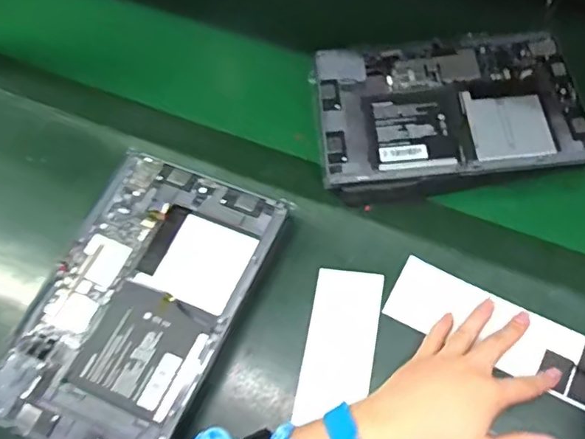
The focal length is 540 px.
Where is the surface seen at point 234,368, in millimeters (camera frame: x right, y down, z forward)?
(-47, 127, 456)

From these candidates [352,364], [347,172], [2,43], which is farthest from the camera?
[2,43]

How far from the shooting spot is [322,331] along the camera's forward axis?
1.494 ft

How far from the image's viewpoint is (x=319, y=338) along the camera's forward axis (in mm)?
453

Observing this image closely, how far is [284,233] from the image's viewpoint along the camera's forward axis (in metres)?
0.495

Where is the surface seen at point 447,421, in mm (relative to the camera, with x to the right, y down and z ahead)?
(105, 137, 346)

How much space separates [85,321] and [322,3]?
0.890 meters

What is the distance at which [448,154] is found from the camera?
1.616 ft

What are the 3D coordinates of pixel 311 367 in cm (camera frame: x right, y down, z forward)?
(1.7, 12.4, 44.5)

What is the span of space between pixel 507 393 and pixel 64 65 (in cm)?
83.1

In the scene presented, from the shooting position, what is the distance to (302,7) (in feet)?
3.765

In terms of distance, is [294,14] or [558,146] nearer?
[558,146]

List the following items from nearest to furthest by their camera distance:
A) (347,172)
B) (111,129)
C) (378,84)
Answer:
(347,172)
(378,84)
(111,129)

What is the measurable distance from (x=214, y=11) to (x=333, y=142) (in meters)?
0.754

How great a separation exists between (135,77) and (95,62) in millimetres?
71

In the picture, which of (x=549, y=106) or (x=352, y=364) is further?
(x=549, y=106)

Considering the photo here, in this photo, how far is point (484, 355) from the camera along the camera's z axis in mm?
397

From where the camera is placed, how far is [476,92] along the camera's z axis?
0.523 metres

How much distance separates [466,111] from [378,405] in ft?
0.995

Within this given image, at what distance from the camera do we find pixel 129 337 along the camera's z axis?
0.455m

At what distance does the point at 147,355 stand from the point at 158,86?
687 millimetres

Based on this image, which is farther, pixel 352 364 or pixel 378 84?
pixel 378 84

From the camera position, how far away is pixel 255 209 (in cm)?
49.6
